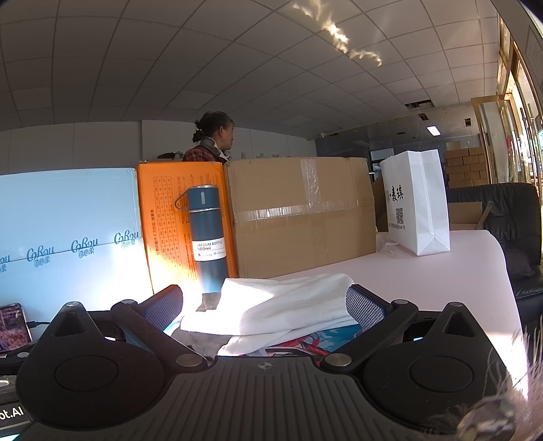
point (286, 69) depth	2.7m
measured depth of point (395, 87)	3.2m
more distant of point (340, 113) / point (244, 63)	point (340, 113)
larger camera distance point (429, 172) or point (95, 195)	point (429, 172)
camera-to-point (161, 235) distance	0.5m
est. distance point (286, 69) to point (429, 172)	2.9m
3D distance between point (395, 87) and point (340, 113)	1.3m
